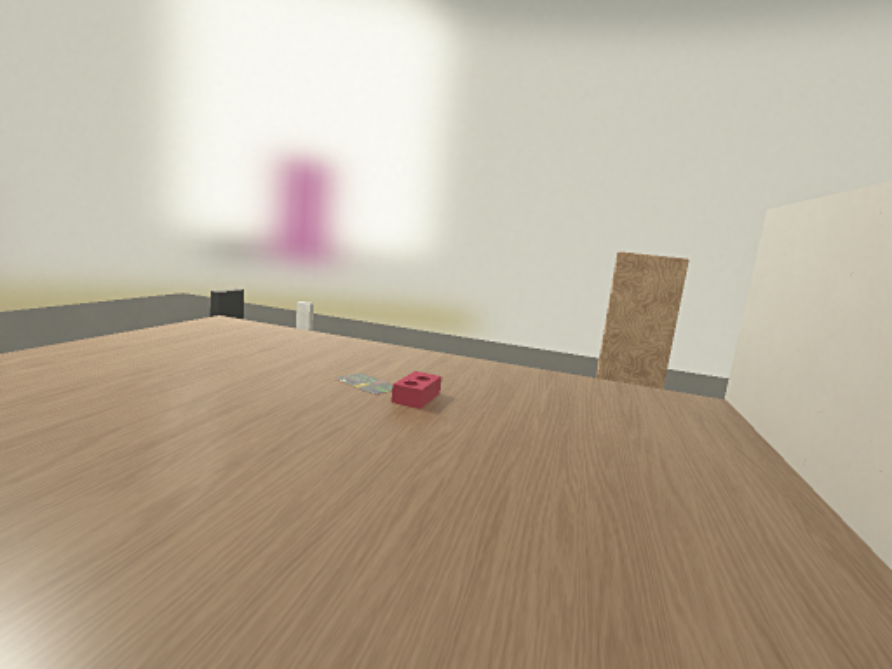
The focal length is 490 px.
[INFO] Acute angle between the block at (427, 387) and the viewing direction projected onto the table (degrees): 18°
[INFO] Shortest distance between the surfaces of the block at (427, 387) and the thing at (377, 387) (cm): 1.3 cm
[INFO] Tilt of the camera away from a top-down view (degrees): 79°
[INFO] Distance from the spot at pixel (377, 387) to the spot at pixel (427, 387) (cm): 8.7 cm
